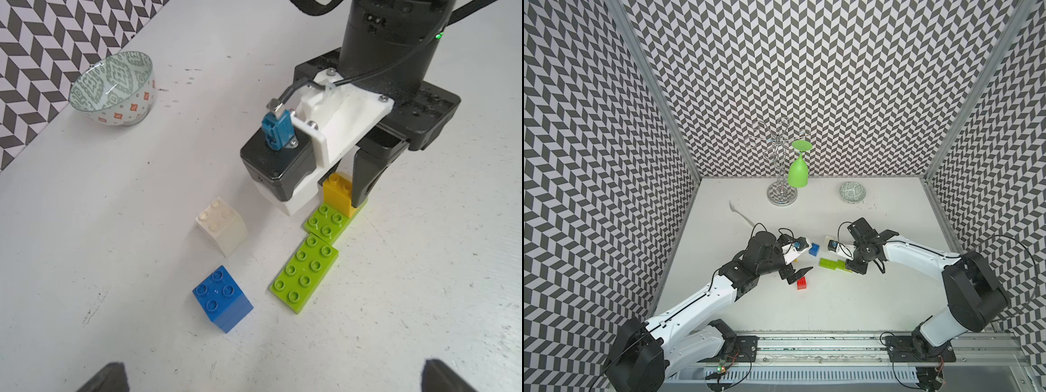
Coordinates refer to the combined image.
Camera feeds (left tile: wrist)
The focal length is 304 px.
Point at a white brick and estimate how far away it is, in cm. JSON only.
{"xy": [221, 225], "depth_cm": 27.4}
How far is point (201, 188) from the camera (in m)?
0.346
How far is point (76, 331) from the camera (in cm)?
28.3
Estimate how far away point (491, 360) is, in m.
0.215
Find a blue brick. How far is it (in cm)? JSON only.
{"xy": [222, 297], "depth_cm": 23.8}
